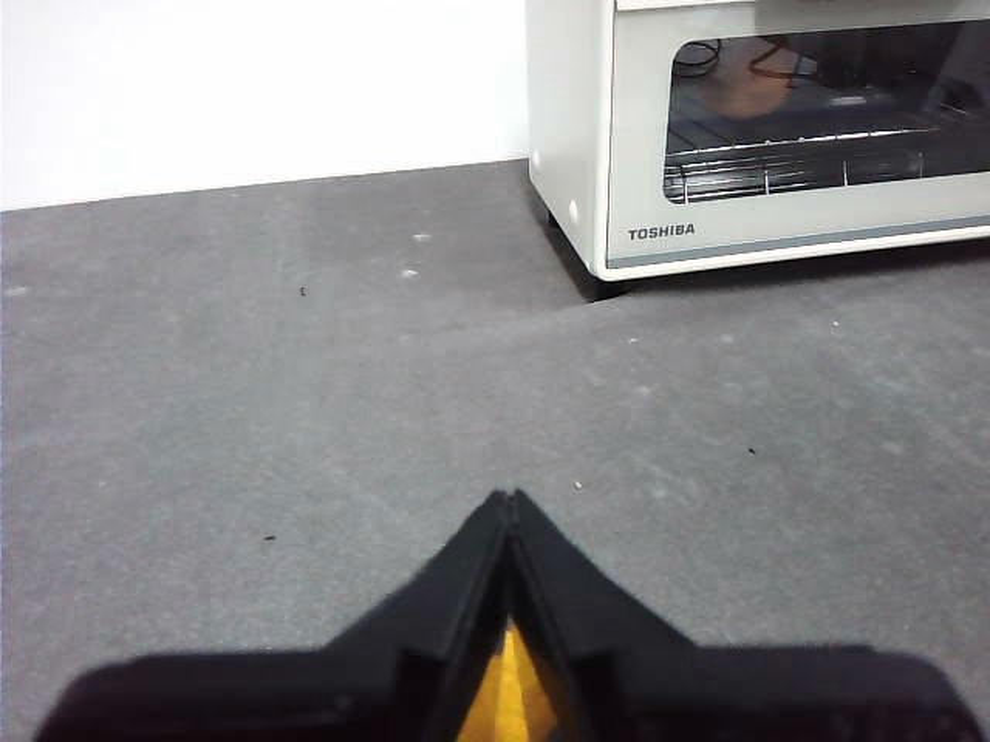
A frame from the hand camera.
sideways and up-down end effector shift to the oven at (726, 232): right 5.2 in and up 0.0 in
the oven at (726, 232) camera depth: 16.9 in
